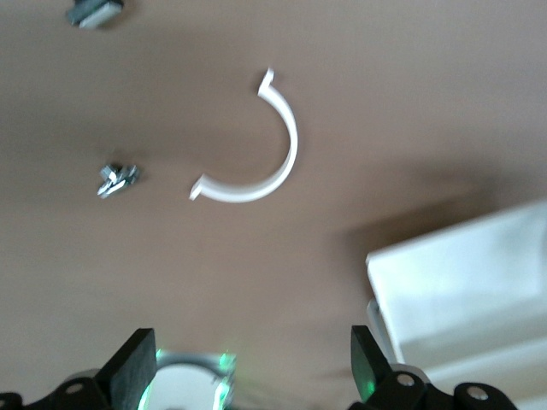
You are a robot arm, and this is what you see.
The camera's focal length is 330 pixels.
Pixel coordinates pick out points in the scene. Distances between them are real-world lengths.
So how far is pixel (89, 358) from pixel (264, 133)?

58.5 centimeters

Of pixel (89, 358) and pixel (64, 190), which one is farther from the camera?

pixel (89, 358)

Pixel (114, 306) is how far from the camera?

58.3 centimeters

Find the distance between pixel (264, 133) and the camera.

42.7 centimeters

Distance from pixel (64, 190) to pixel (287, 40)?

36.3 centimeters

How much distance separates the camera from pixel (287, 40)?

37.2 centimeters

